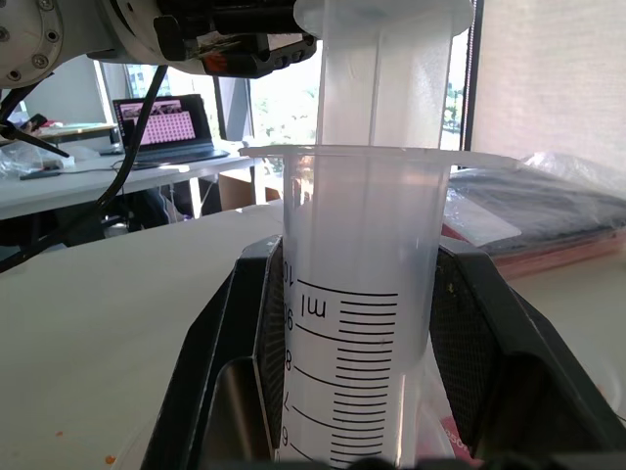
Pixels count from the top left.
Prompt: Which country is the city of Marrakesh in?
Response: Marrakesh is in Morocco.

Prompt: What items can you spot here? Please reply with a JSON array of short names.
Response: ["plastic syringe", "black gripper fingers", "robot arm", "black cable", "laptop", "desk", "pale tabletop", "plastic-wrapped items", "windows", "window blind"]

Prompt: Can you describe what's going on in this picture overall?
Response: Two black gripper fingers are holding a clear plastic syringe over a pale tabletop, with part of a robot arm visible at the top left. Behind it are a desk with an open laptop, bright windows and some items wrapped in clear plastic.

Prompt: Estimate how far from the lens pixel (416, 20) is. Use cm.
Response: Roughly 7.6 cm.

